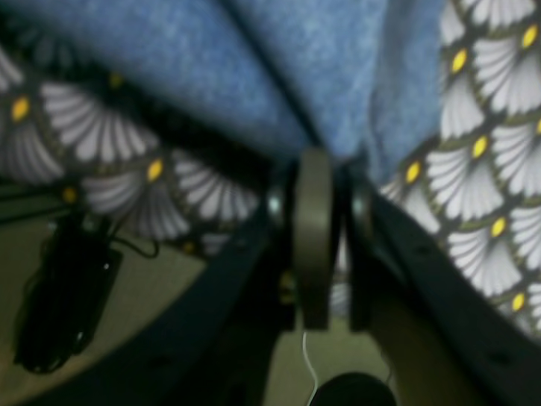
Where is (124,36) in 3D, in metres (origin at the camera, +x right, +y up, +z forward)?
(-0.035, 0.041, 0.110)

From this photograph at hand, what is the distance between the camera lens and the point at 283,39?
105 mm

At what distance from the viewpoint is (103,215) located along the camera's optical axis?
13.7 centimetres

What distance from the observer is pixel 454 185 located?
0.450 feet

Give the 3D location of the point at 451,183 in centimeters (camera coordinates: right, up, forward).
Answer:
(6.4, 0.7, 13.7)

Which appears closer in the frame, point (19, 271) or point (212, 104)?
point (212, 104)

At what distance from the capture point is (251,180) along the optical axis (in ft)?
0.446

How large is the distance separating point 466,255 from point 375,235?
7.1 centimetres

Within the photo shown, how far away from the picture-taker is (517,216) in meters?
0.138

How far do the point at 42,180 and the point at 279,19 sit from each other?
0.085 meters

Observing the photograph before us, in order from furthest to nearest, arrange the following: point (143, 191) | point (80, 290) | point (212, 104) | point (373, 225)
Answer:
1. point (80, 290)
2. point (143, 191)
3. point (212, 104)
4. point (373, 225)

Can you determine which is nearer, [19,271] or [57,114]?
[57,114]

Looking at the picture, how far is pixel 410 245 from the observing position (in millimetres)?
81

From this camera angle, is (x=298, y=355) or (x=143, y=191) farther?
(x=298, y=355)

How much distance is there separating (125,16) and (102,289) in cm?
84.9

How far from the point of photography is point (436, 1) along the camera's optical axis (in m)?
0.116

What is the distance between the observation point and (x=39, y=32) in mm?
130

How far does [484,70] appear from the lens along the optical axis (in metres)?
0.133

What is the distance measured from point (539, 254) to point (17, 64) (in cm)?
18.2

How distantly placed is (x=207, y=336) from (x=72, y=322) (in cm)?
91.4

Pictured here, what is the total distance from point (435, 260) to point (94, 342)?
95.7 cm

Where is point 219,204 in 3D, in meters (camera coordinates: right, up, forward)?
(-0.016, 0.000, 0.136)

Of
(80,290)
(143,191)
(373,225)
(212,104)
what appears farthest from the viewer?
(80,290)
